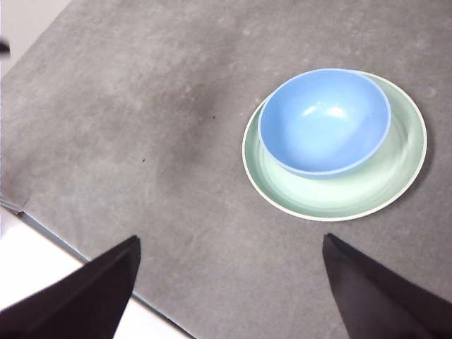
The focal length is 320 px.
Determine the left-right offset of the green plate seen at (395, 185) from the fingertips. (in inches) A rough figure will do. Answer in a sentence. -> The arm's lateral step to align the jaws with the green plate seen at (395, 185) is 7 inches to the right.
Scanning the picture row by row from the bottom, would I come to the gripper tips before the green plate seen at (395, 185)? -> Yes.
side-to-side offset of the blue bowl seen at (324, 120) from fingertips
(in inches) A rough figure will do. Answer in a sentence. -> The horizontal offset in the image from the tool tip to the blue bowl seen at (324, 120) is 5 inches to the right.
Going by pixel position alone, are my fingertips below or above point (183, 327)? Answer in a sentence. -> In the frame, the fingertips are above point (183, 327).
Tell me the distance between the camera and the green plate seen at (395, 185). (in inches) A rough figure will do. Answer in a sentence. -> The z-distance from the camera to the green plate seen at (395, 185) is 13 inches.
